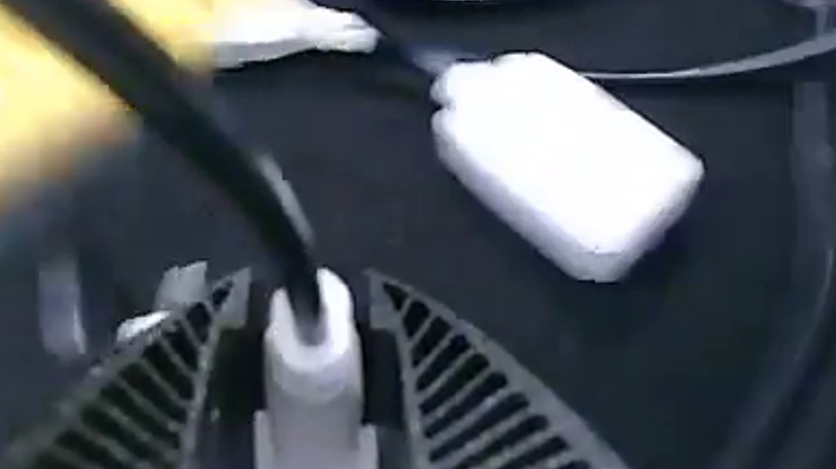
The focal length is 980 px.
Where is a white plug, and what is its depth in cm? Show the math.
Location: (552, 153)
Opposite edges: (445, 74), (660, 236)
Apparent size = √((660 - 445)² + (236 - 74)²) = 269 px
True size ≈ 6.1 cm
Depth = focal length · true size / apparent size = 980 · 6.1 / 269 = 22.2 cm
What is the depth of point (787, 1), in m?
0.250
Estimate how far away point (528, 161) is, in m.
0.213
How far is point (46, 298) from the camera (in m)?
0.228
